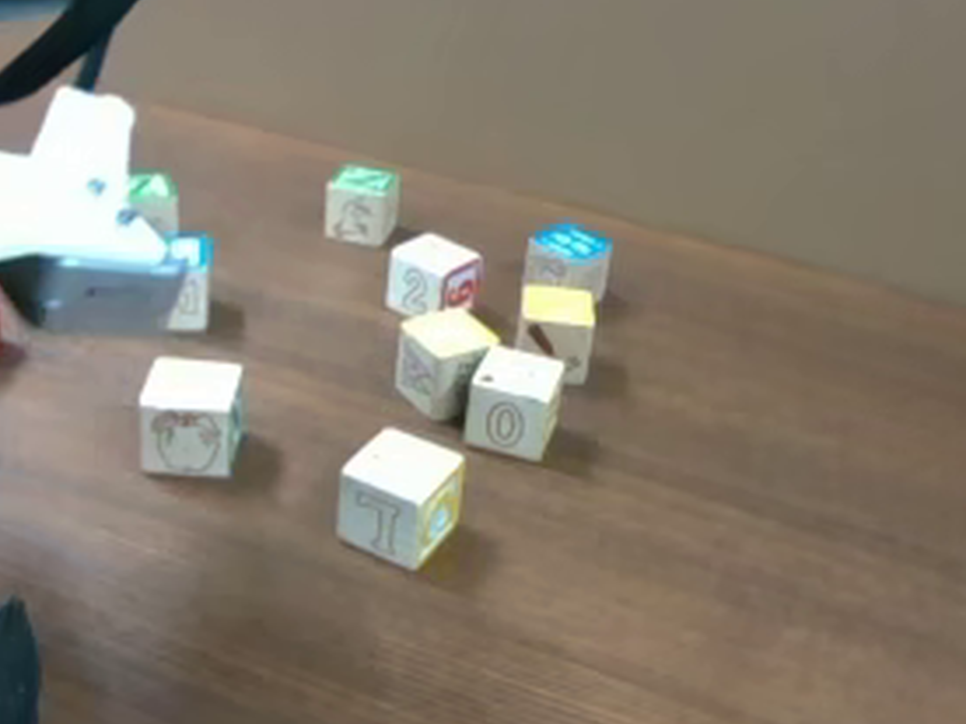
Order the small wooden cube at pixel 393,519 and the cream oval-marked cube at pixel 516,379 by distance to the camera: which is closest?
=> The small wooden cube, by the look of it.
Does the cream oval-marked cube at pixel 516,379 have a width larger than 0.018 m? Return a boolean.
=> True
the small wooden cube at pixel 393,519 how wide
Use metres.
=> It's about 0.040 m across.
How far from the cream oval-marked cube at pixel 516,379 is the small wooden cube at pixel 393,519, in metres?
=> Roughly 0.082 m in a straight line.
